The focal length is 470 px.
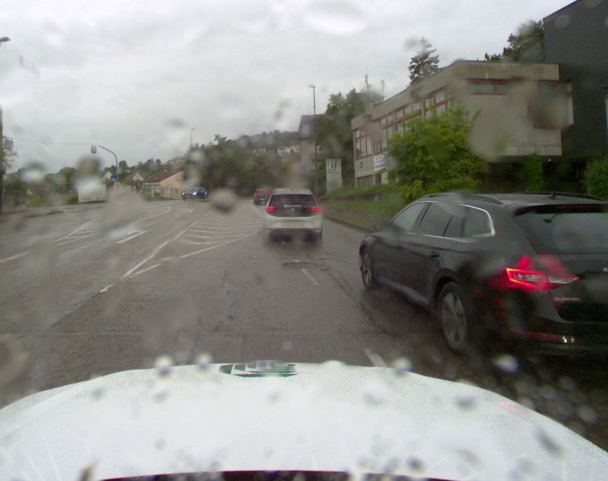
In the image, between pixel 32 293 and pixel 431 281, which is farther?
pixel 32 293

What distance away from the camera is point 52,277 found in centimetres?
805

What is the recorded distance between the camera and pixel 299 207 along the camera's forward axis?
1342 cm

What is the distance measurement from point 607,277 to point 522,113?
2501 centimetres

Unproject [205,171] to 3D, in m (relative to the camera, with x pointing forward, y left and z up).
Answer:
(67.74, 14.87, 10.09)

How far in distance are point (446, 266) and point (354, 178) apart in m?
39.7

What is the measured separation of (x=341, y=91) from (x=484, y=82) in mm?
20907

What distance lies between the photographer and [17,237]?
15357 mm

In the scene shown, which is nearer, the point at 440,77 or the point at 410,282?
the point at 410,282

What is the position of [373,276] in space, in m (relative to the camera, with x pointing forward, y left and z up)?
(7.24, -0.99, -0.50)

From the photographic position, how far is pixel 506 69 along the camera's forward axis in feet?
82.3

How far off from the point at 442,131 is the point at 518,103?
1308cm

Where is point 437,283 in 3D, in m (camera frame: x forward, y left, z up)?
(4.85, -1.27, -0.39)

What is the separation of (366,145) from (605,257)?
34580 mm

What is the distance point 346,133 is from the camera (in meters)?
41.8

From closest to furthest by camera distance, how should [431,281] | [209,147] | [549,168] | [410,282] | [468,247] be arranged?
[468,247] < [431,281] < [410,282] < [549,168] < [209,147]

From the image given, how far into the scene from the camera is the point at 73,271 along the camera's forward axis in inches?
336

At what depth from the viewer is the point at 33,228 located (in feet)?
60.1

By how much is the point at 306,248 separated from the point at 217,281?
6022 millimetres

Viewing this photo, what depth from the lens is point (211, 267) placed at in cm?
908

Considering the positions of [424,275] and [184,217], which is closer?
[424,275]

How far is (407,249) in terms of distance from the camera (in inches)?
219

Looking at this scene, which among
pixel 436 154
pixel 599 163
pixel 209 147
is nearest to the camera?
pixel 436 154
